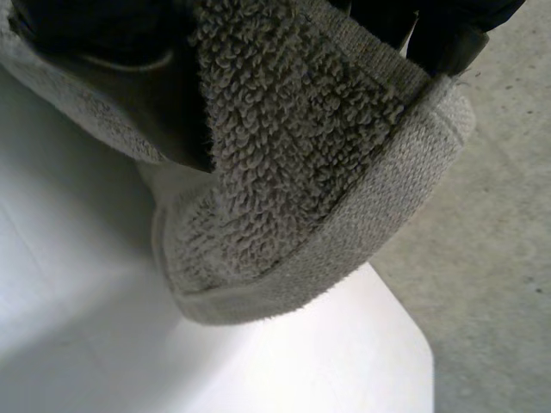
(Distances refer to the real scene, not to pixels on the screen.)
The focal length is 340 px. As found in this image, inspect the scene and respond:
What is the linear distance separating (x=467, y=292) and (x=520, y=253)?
0.11m

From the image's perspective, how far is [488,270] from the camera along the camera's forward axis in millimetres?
598

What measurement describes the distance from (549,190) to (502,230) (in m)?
0.09

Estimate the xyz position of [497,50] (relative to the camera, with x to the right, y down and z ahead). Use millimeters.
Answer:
(362, -247, 540)

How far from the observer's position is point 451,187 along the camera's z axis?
0.60 m

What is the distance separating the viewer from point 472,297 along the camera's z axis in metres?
0.62

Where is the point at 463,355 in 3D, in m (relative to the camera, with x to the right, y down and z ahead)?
(0.364, 0.290, 0.640)

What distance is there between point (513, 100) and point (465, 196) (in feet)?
0.56

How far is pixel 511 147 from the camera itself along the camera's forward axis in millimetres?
554

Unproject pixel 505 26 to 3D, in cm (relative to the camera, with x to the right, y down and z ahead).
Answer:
(36.9, -28.1, 53.1)

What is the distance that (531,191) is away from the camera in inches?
21.73

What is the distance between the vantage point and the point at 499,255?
58.7 centimetres

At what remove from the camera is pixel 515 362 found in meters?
0.60

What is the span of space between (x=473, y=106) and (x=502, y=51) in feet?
0.29

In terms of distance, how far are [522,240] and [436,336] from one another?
0.24 metres

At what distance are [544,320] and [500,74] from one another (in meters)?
0.42

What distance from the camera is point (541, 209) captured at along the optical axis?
550 millimetres

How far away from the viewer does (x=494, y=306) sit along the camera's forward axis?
1.981 feet
